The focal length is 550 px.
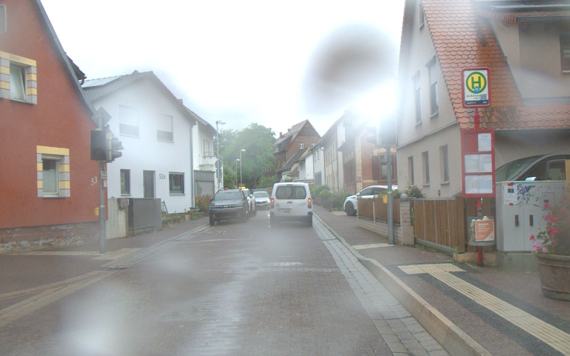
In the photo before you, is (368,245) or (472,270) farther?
(368,245)

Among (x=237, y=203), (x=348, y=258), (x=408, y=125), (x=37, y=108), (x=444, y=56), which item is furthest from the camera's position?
(x=237, y=203)

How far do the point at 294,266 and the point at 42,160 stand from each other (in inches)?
349

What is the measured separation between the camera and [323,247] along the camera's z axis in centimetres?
1455

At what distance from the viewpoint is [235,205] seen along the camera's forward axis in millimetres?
26881

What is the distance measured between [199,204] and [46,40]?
19415mm

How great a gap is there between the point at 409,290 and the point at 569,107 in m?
8.67

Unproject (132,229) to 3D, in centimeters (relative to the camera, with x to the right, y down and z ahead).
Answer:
(-569, 182, 2077)

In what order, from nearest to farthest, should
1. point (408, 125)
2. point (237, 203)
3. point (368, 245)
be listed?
1. point (368, 245)
2. point (408, 125)
3. point (237, 203)

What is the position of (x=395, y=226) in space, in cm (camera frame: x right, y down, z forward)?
(279, 118, 1389)

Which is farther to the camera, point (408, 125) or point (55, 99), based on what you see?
point (408, 125)

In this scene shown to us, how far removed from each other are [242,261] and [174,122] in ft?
71.0

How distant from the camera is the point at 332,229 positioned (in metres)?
20.2

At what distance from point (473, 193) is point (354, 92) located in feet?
19.3

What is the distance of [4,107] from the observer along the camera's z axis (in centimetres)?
1470

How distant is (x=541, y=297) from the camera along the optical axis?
19.8ft

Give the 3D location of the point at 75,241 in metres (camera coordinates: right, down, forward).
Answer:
(-6.37, 1.84, 16.99)

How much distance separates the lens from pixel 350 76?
14055 millimetres

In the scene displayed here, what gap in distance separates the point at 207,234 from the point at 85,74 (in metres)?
6.90

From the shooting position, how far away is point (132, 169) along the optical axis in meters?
28.6

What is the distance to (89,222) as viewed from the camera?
17.6 meters

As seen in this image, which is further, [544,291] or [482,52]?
[482,52]

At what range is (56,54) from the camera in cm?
1647
